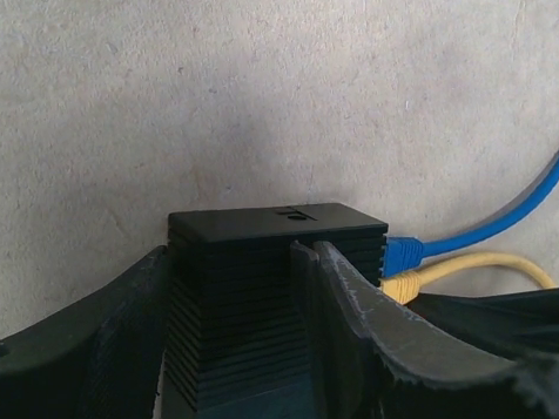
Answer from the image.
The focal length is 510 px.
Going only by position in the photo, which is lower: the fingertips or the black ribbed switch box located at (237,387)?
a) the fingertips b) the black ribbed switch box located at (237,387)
b)
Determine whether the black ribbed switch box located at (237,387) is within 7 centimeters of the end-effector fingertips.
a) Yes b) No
a)
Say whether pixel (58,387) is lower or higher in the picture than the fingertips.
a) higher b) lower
b)
